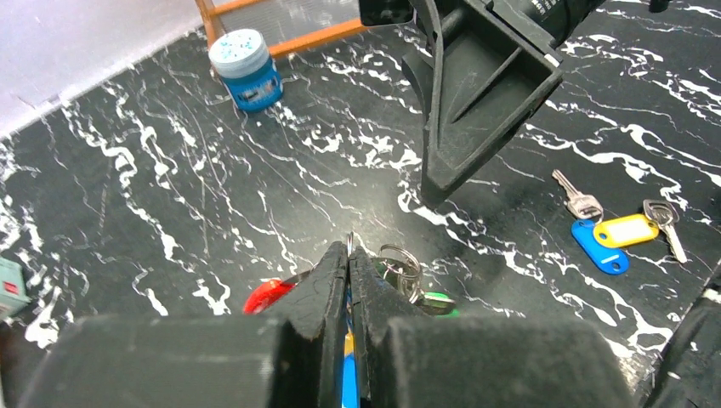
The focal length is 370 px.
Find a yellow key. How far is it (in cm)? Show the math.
Position in the image: (624, 231)
Edges: (595, 238), (655, 224)
Size in the image = sqrt((655 - 595)^2 + (238 - 224)^2) = 62 px
True size ≈ 4.8 cm
Distance from the camera = focal length * true size / size in the image = 370 * 4.8 / 62 = 28.6 cm
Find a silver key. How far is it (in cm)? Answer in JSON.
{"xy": [584, 207], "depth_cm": 30.0}
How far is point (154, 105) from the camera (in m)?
0.490
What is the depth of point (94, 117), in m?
0.498
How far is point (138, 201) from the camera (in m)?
0.394
